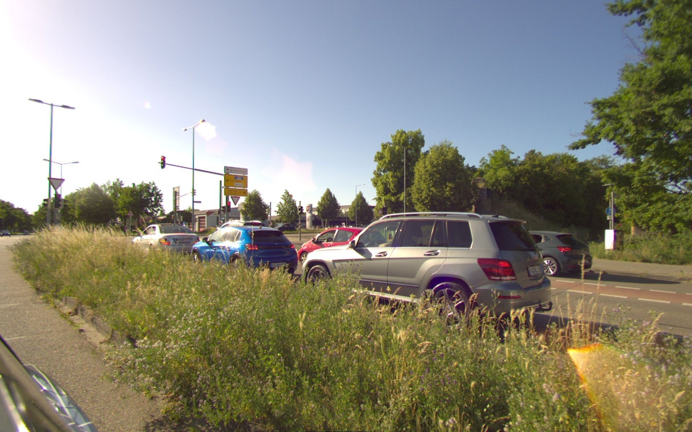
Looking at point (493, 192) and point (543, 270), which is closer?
point (543, 270)

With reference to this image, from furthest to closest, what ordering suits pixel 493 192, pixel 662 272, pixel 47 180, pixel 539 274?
pixel 493 192
pixel 47 180
pixel 662 272
pixel 539 274

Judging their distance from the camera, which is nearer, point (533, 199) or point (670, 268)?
point (670, 268)

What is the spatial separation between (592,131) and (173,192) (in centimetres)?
5014

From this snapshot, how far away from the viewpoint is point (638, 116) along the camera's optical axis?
1273cm

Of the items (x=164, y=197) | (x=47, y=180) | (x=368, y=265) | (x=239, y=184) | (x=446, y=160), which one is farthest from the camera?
(x=164, y=197)

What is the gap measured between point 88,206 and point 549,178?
7368 cm

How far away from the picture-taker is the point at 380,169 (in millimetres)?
44628

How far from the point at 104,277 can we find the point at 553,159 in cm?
4896

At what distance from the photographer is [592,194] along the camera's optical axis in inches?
1826

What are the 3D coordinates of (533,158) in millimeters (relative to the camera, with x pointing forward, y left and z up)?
(47587, -25482, 7230)

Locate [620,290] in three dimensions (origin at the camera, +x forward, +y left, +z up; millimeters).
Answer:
(9184, -7136, -1887)

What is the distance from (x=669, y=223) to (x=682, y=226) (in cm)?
61

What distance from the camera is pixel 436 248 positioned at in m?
5.26

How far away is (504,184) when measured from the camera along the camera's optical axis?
34.7m

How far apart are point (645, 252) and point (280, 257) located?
15170mm

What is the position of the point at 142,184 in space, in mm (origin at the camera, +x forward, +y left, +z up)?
(73930, 40642, 6134)

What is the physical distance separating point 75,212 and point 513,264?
7763 centimetres

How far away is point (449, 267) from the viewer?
4.92 m

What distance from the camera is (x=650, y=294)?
8.78 meters

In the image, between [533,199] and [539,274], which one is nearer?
[539,274]

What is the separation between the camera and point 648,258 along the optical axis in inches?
568

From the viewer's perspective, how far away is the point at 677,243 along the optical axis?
15.5m
